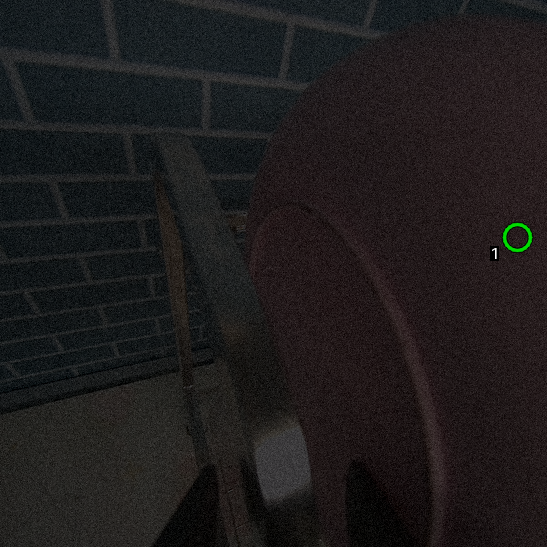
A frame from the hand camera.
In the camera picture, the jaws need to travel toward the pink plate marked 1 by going up.
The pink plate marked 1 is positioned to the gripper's right.
